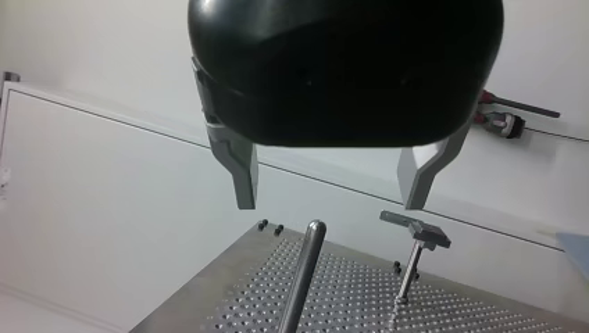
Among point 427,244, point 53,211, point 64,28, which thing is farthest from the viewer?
point 64,28

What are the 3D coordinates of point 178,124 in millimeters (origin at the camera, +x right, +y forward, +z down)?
(-402, 1406, -185)

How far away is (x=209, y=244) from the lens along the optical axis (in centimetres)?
128.4

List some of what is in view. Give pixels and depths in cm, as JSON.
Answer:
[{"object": "upright post", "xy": [306, 271], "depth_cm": 26.2}]

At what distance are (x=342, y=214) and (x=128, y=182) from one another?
2.169 ft

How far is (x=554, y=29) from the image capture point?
4.092 feet

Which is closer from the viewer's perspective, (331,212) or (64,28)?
(331,212)

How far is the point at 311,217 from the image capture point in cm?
120.9

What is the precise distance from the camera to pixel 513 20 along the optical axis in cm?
126.4

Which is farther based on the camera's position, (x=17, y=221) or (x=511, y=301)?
(x=17, y=221)

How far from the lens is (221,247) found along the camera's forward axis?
4.193 ft

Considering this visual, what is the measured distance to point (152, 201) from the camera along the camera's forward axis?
1294mm

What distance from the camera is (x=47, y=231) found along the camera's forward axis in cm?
138.9

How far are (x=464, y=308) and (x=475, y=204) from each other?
81.2 cm

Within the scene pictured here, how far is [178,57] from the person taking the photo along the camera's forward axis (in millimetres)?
1453

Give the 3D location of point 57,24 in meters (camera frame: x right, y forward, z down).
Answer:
(-0.867, 1.518, -0.559)

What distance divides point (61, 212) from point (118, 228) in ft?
0.672

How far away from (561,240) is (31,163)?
5.173ft
